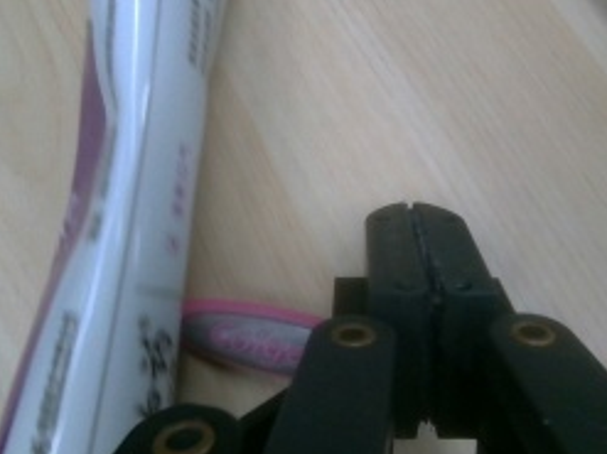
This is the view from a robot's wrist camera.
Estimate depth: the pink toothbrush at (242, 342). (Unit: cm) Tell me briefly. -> From where the picture was taken, the pink toothbrush at (242, 342) is about 9 centimeters away.
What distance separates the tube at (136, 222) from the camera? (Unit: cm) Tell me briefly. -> The range from the camera to the tube at (136, 222) is 9 centimeters.
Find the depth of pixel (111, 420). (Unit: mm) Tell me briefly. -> Pixel (111, 420) sits 85 millimeters from the camera.
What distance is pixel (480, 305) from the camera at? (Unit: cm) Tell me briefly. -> Measured from the camera, pixel (480, 305) is 7 centimeters away.
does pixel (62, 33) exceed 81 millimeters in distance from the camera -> Yep
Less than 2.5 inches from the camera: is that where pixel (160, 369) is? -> Nope
